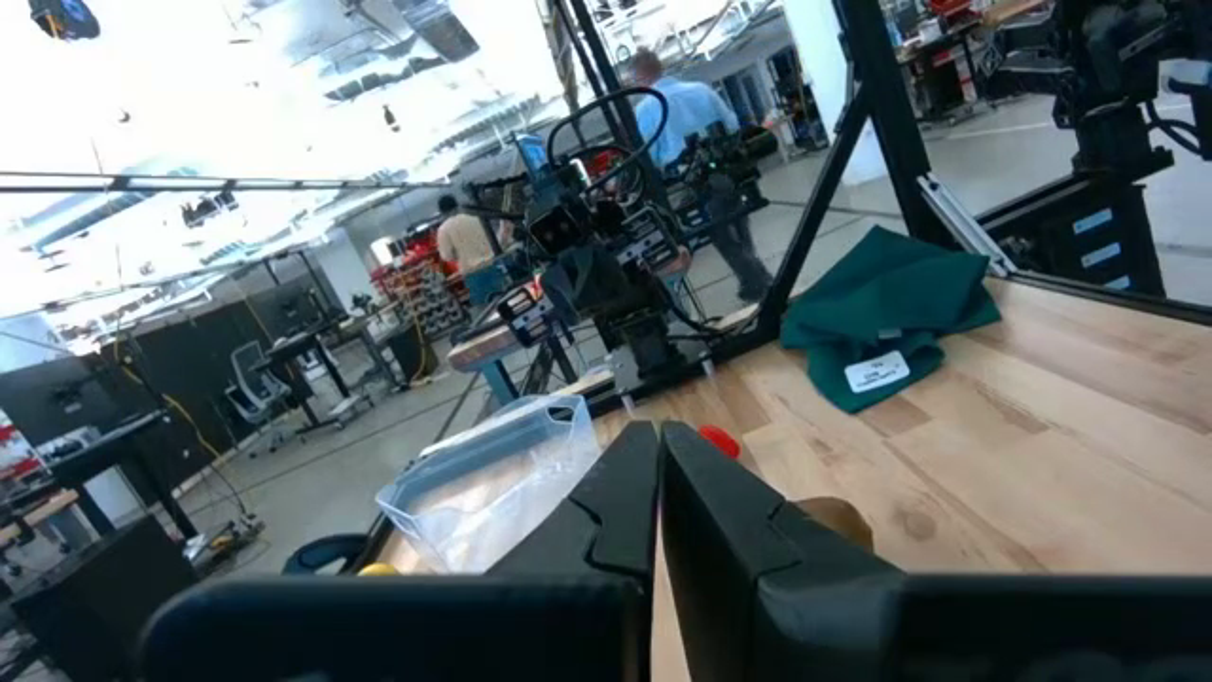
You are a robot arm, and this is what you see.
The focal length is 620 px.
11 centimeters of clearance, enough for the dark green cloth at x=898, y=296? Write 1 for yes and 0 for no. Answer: 0
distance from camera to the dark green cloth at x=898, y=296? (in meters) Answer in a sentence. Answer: The estimated depth of the dark green cloth at x=898, y=296 from the camera is 0.592 meters.
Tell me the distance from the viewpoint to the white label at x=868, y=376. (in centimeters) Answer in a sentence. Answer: The depth of the white label at x=868, y=376 is 55.8 centimeters.
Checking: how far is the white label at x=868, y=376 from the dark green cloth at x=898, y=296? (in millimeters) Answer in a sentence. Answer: The dark green cloth at x=898, y=296 lies at a distance from the white label at x=868, y=376 of about 94 millimeters.
